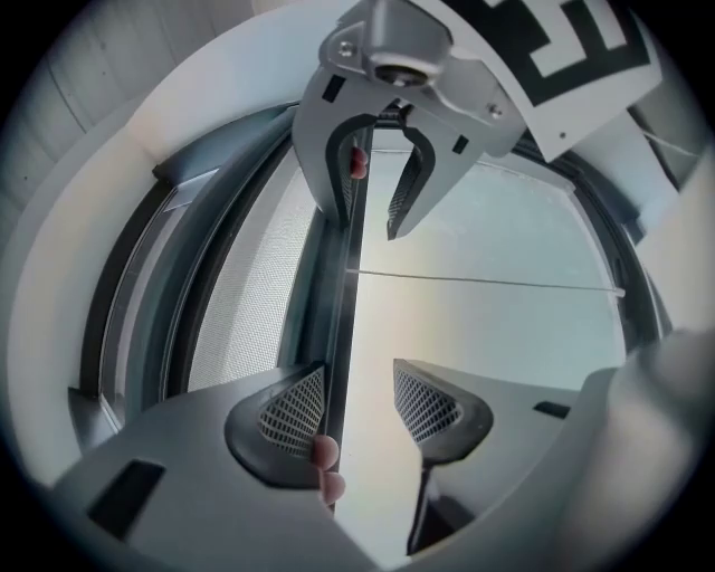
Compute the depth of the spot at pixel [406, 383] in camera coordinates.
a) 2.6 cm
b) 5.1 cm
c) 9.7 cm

c) 9.7 cm

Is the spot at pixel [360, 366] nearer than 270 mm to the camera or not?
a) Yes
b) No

a) Yes

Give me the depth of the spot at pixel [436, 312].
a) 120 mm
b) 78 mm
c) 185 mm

c) 185 mm

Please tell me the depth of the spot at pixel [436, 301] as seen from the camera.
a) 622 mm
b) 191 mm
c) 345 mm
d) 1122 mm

b) 191 mm

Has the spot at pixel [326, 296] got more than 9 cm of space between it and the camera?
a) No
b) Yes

b) Yes

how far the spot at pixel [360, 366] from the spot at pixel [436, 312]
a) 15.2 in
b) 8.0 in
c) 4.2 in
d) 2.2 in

c) 4.2 in

